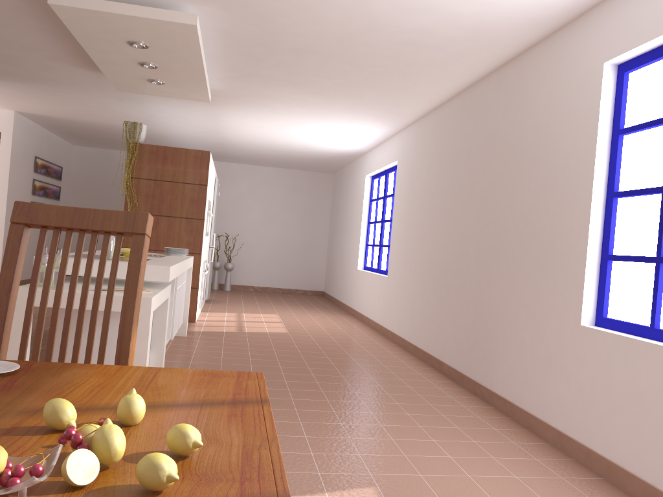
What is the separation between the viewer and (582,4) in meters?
3.23

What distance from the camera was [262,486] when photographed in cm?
65

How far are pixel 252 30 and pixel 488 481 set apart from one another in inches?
128

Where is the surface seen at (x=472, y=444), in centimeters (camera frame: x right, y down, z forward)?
(77, 108, 315)

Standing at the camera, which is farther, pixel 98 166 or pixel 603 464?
pixel 98 166

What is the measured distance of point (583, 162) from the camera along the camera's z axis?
323 centimetres

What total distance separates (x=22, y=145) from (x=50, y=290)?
6168mm

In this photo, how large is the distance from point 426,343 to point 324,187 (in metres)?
6.62

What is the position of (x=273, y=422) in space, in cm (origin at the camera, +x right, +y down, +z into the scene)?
(-9, 27, 89)

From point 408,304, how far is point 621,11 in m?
3.68

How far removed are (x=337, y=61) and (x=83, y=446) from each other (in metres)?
4.32

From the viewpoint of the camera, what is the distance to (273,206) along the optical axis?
11497mm

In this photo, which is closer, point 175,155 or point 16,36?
point 16,36

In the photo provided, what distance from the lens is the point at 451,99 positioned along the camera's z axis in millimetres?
5378

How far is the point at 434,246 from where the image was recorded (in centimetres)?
551

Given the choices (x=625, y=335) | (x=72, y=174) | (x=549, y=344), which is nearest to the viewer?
(x=625, y=335)

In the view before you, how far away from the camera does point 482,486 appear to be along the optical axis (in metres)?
2.58

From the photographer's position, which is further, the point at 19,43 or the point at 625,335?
the point at 19,43

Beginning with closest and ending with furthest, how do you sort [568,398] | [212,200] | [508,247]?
1. [568,398]
2. [508,247]
3. [212,200]

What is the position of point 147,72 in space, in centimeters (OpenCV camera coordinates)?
(-156, -150, 489)

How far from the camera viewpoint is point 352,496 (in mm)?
2359

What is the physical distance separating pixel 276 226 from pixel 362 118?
530cm

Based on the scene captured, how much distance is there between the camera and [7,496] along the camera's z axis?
0.58 m
